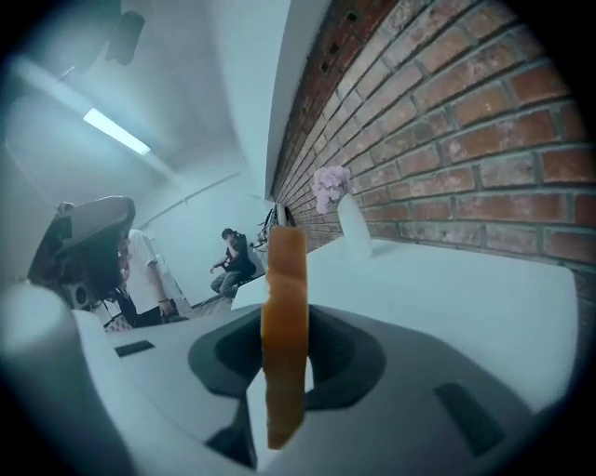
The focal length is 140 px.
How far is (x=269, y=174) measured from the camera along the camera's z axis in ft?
4.312

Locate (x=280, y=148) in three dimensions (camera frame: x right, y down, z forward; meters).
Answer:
(-0.103, -0.631, 0.890)

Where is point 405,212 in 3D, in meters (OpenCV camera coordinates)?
(0.306, -0.071, 0.330)

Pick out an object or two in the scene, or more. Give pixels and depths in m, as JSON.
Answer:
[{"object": "bread", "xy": [284, 316], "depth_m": 0.082}]

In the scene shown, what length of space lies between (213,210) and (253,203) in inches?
29.38

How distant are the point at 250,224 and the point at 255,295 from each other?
2116 millimetres

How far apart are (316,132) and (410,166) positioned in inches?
16.82

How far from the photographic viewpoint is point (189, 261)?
7.489 feet

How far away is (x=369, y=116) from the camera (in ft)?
0.919

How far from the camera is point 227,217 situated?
2.369 meters

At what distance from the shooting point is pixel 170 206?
83.46 inches

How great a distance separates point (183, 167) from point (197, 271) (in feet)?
6.553

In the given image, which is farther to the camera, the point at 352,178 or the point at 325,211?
the point at 352,178

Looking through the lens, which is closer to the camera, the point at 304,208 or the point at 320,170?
the point at 320,170

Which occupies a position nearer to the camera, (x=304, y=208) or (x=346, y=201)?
(x=346, y=201)

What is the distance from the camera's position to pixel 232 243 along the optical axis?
205.0cm

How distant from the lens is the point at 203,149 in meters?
2.142

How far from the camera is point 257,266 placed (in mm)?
2349
